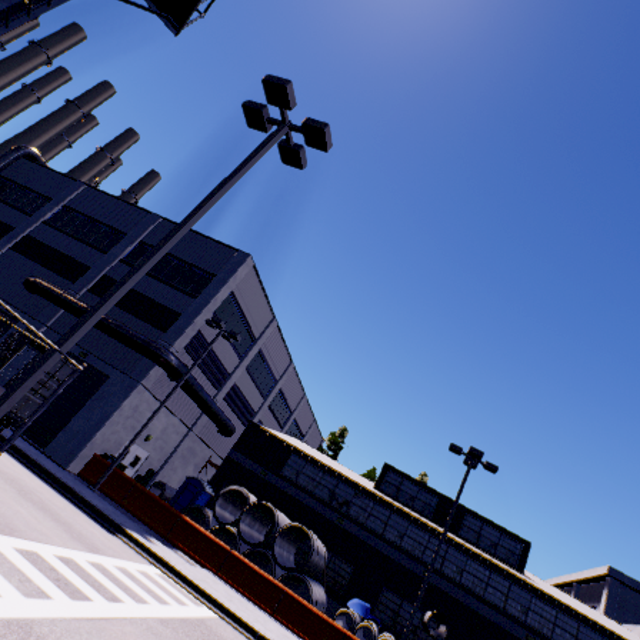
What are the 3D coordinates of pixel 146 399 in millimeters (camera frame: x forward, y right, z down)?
(28161, -9797, 4324)

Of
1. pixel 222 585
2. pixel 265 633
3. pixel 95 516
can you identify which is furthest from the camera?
pixel 222 585

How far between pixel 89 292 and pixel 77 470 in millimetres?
11059

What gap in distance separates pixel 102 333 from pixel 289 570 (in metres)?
17.0

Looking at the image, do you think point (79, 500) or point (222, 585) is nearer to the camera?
point (79, 500)

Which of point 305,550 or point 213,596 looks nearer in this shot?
point 213,596

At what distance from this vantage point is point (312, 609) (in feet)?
68.7

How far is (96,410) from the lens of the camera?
2649cm

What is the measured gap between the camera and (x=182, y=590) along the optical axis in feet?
55.1

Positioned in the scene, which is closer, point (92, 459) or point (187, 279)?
point (92, 459)

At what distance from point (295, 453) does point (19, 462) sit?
56.1 feet

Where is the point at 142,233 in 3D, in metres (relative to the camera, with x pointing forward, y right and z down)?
(32.72, -12.23, -6.24)

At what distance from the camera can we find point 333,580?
29.4 metres

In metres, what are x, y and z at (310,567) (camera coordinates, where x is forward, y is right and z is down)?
(24.77, -0.28, 12.21)

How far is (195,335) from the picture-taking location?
2944cm

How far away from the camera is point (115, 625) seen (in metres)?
10.2

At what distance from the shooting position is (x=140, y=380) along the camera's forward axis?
2680cm

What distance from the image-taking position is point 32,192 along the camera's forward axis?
36826 millimetres

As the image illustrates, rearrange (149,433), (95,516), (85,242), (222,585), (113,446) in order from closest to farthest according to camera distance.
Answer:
(95,516), (222,585), (113,446), (149,433), (85,242)

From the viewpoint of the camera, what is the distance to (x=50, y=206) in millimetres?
35362

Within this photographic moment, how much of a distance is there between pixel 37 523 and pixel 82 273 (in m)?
21.8

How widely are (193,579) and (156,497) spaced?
7275 mm

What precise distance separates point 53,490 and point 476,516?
84.3 feet
